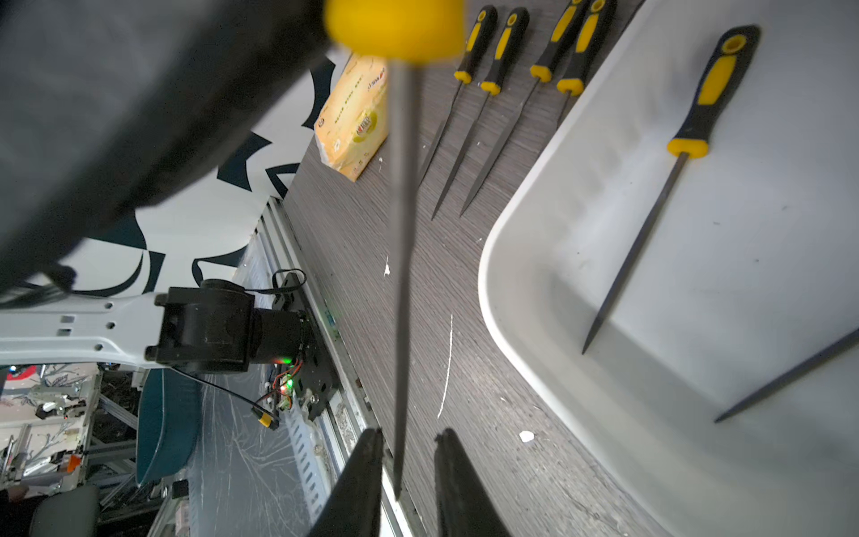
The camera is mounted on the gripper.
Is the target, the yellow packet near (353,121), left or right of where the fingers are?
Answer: Pretty sure it's left.
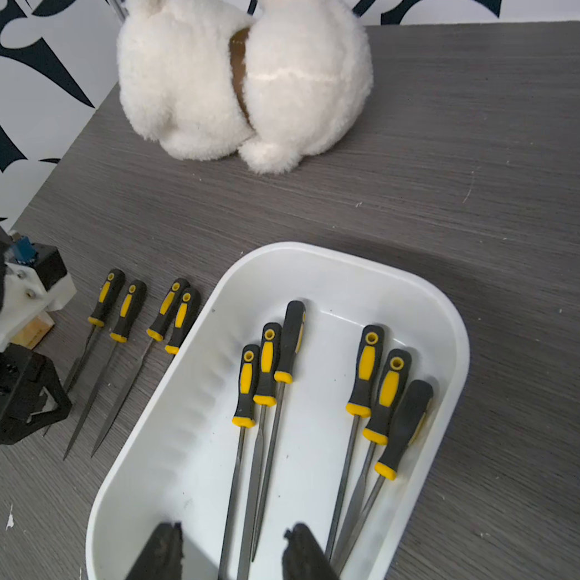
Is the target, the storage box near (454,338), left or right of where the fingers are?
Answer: Pretty sure it's right.
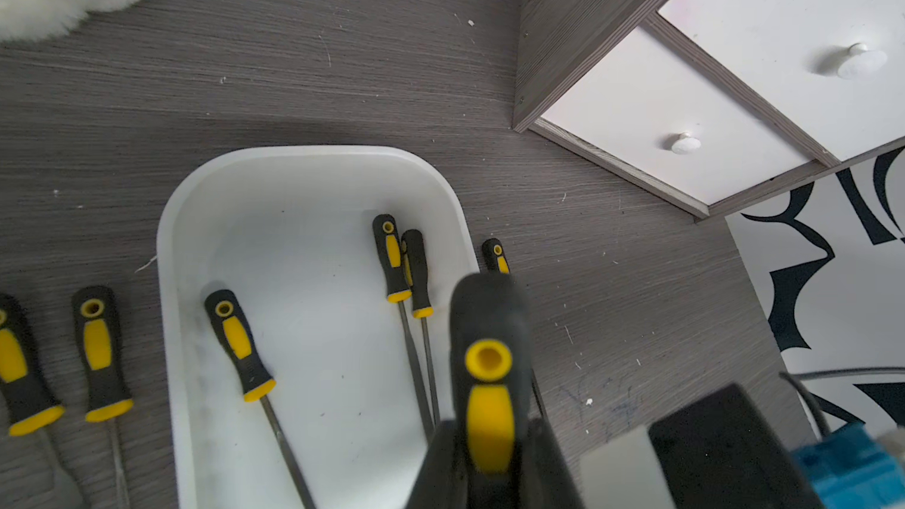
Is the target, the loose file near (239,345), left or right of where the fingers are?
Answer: Pretty sure it's left.
